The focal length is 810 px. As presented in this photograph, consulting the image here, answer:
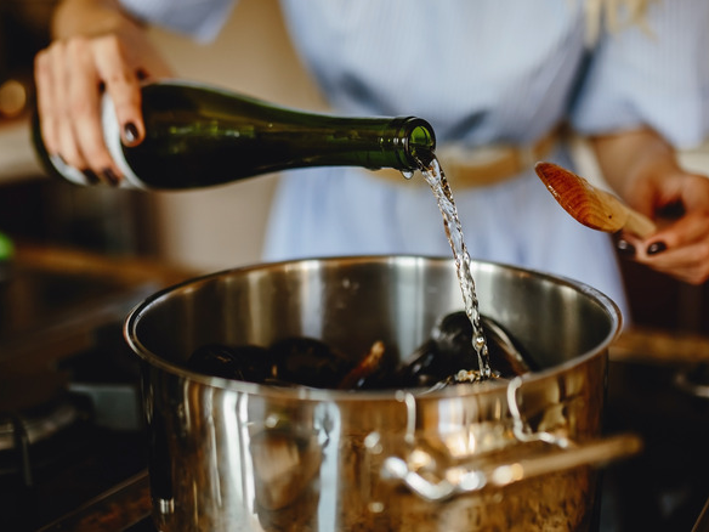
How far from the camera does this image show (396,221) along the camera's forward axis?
42.6 inches

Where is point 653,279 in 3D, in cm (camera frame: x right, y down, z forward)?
(80, 4, 220)

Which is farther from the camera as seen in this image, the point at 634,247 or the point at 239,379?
the point at 634,247

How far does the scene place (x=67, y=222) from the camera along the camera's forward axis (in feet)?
8.82

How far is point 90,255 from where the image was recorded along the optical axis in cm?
128

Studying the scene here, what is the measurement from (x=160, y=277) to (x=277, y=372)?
624 millimetres

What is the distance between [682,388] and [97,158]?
538 millimetres

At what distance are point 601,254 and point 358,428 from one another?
0.85 m

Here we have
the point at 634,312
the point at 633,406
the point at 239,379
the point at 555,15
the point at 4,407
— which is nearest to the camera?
the point at 239,379

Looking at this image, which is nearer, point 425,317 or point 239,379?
point 239,379

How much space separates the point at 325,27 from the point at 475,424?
26.7 inches

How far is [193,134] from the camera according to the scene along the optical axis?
724 millimetres

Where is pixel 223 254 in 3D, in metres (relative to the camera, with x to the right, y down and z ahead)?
(-0.56, -0.05, 3.46)

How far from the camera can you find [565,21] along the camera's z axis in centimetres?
91

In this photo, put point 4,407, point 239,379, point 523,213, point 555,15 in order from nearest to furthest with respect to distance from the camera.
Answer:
point 239,379
point 4,407
point 555,15
point 523,213

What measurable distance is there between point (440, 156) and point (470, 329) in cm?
50

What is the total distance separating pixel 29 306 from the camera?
102 centimetres

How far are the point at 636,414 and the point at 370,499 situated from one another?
15.1 inches

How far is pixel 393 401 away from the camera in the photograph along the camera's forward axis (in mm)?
359

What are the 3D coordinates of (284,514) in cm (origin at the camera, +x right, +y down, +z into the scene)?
(-3, 12, 40)

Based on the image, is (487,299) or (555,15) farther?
(555,15)

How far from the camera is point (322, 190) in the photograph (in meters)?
1.13

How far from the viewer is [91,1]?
2.68 ft
